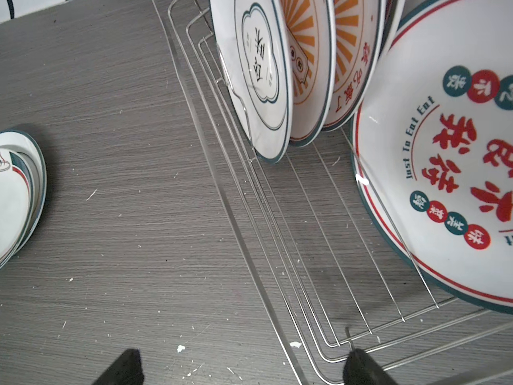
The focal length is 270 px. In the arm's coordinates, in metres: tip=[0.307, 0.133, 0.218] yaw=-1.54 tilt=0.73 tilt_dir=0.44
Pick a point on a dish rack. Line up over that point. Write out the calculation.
Dish rack: pixel (342, 295)
Spot straight below the gripper: (306, 297)
Error right in the image ≈ 0.036 m
Error up in the image ≈ 0.003 m
Image right, in the arm's axes = (cos(yaw), sin(yaw)) = (cos(-1.54), sin(-1.54)) = (0.031, -1.000)
Image up, in the arm's axes = (-sin(yaw), cos(yaw)) = (1.000, 0.031)
Move = error right × image right + error up × image up = 0.036 × (0.031, -1.000) + 0.003 × (1.000, 0.031) = (0.004, -0.036) m
Goal = tip + move = (0.307, 0.133) + (0.004, -0.036) = (0.311, 0.097) m
Length of the move = √(0.004² + (-0.036)²) = 0.036 m
Lined up to begin with (within 0.02 m)? 0.036 ≥ 0.02, so no
